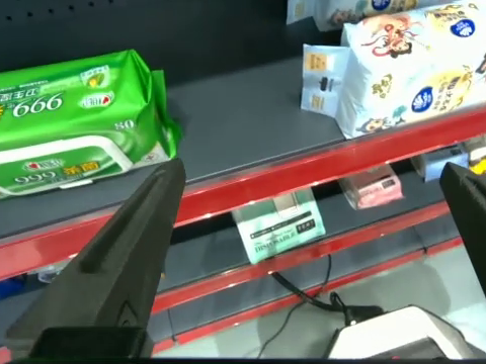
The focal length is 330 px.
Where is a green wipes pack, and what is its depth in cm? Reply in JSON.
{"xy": [58, 126], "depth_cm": 26.0}
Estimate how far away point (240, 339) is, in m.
1.147
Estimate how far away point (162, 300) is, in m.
0.712
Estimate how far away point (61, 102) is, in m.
0.266
